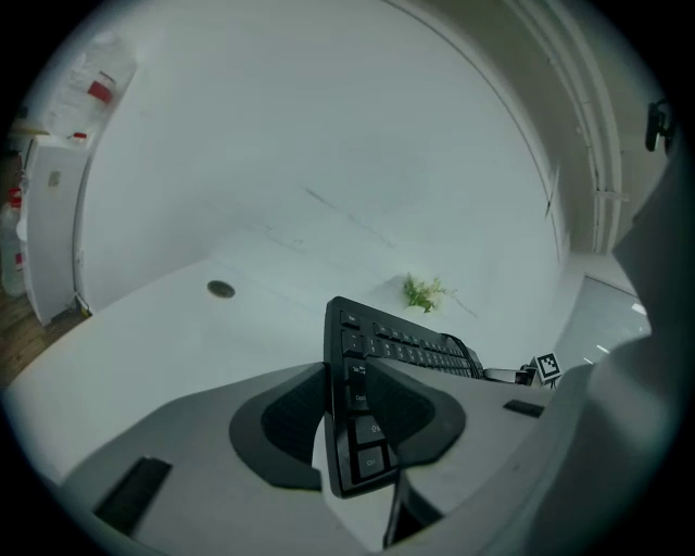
What's the depth to the spot at (305, 158) in millimeters? Digits only. 391
What's the depth to the spot at (411, 226) in millimeters? Digits only. 516
What's the depth to the spot at (331, 130) in millimeters? Digits only. 380
